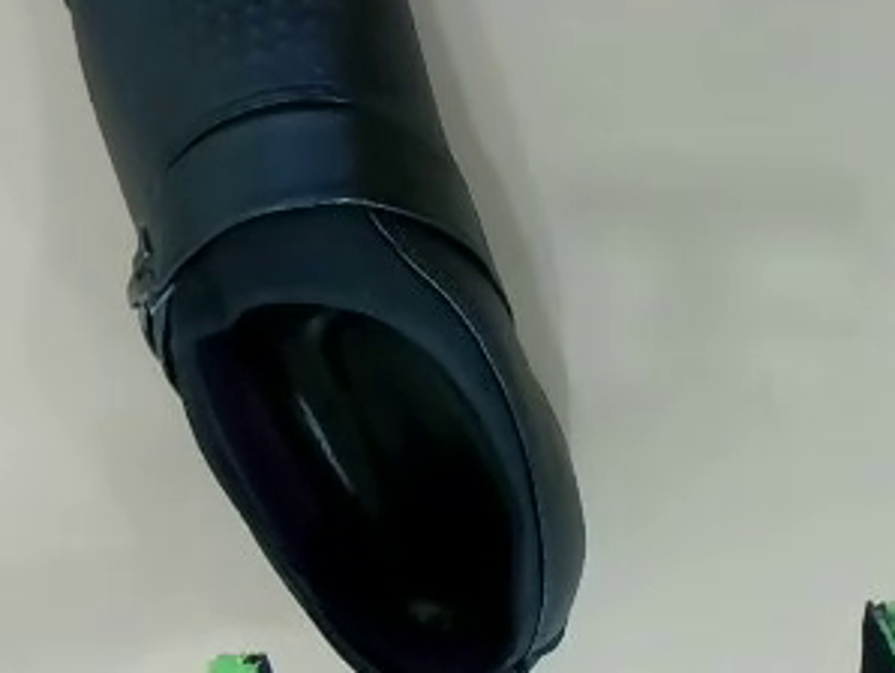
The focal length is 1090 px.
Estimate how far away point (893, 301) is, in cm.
30.5
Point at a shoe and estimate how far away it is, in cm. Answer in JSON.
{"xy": [319, 301], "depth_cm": 19.3}
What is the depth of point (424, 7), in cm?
27.8
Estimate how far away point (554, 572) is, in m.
0.239
